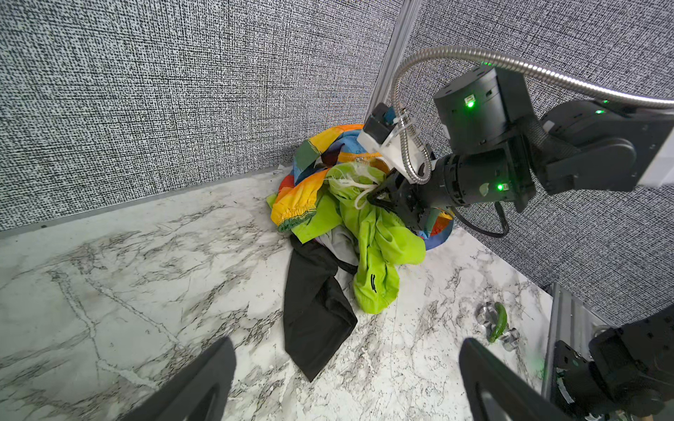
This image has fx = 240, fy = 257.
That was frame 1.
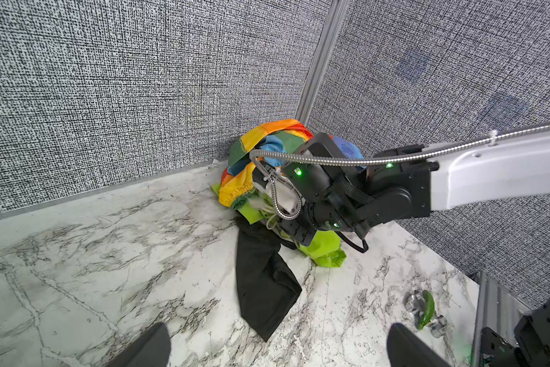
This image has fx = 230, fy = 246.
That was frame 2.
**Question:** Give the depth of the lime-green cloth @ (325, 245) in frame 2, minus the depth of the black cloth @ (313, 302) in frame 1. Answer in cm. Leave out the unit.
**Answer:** 6.4

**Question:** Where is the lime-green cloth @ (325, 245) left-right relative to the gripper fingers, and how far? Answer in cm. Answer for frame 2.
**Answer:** 10.1 to the right

